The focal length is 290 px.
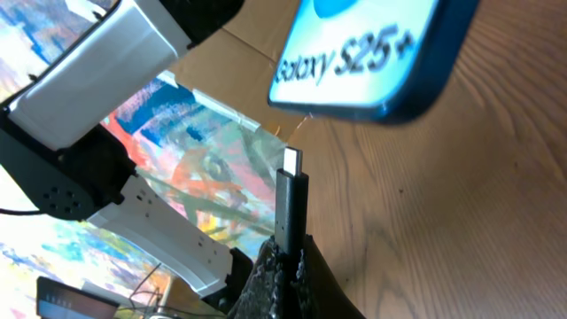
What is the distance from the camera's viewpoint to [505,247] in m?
0.267

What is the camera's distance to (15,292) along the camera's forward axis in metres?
1.462

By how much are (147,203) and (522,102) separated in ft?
1.491

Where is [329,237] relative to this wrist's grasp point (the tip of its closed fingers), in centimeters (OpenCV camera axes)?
(8.7, 10.6, 42.1)

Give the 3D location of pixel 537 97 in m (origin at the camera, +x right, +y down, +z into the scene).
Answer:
(0.275, -0.065, 0.305)

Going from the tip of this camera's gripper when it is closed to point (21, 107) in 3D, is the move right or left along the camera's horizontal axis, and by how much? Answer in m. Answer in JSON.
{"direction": "left", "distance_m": 0.221}

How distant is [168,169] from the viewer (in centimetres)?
109.8

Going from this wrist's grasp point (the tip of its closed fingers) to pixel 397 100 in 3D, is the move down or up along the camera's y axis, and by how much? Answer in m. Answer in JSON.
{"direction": "up", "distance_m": 0.045}

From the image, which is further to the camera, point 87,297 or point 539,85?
point 87,297

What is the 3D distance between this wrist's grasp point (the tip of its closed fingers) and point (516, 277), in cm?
26.8

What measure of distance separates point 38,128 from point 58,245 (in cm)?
134.2

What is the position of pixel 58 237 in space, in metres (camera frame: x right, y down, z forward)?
(-0.965, 0.347, 1.238)

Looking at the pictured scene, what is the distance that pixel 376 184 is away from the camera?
1.530 feet

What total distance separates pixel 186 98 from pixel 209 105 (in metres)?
0.078

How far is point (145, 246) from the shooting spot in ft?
1.152

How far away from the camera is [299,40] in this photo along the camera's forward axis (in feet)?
0.328

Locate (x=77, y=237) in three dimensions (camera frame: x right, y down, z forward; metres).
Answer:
(-0.883, 0.342, 1.236)

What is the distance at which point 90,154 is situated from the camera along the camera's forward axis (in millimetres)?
306

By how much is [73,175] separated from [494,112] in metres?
0.470

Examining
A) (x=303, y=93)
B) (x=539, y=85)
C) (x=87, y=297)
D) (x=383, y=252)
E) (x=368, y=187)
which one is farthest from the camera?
(x=87, y=297)

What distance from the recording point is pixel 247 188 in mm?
1150

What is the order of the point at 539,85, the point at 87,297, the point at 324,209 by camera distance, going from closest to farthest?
the point at 539,85
the point at 324,209
the point at 87,297

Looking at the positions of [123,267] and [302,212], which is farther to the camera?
[123,267]

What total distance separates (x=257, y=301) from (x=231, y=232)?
1.301m

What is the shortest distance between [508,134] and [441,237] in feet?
0.443

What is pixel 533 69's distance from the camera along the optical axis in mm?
323

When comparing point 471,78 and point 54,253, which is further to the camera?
point 54,253
